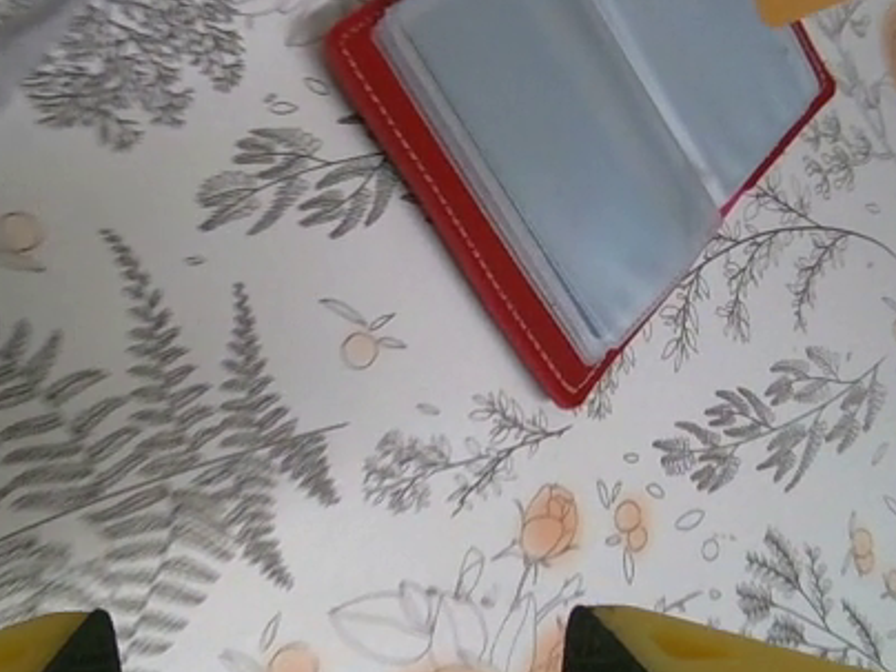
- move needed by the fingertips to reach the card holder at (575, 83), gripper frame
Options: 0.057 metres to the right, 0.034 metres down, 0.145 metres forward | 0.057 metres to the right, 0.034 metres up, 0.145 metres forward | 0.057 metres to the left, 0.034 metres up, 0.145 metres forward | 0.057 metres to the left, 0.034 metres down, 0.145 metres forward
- 0.057 metres to the right, 0.034 metres up, 0.145 metres forward
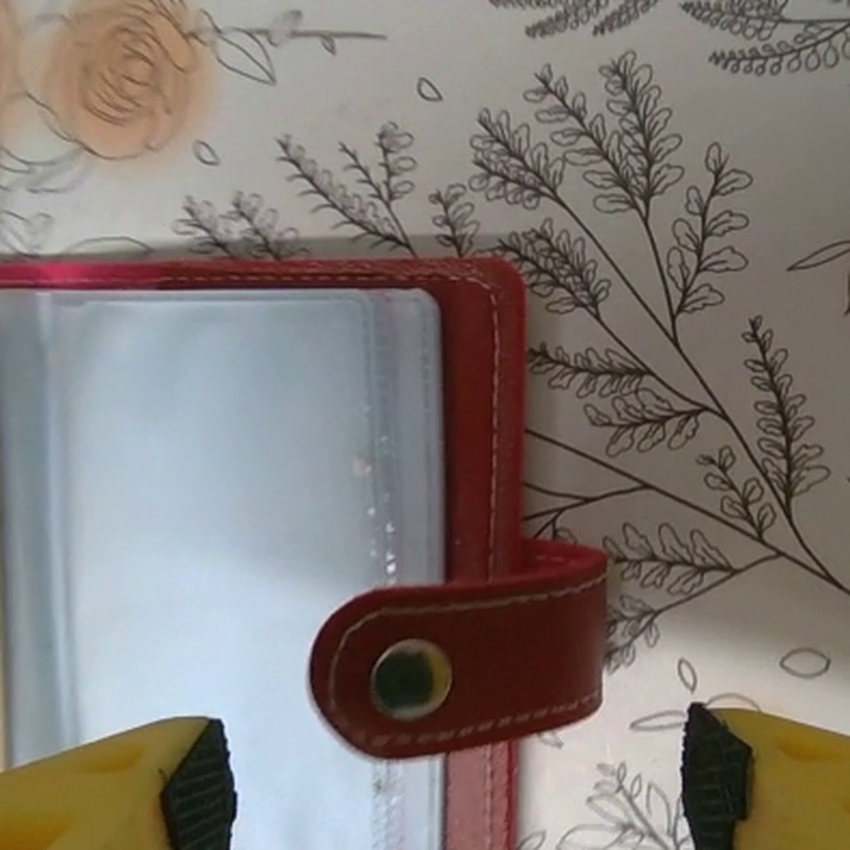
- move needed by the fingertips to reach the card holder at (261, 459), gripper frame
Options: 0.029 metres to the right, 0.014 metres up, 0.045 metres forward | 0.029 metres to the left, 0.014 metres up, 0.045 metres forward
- 0.029 metres to the left, 0.014 metres up, 0.045 metres forward
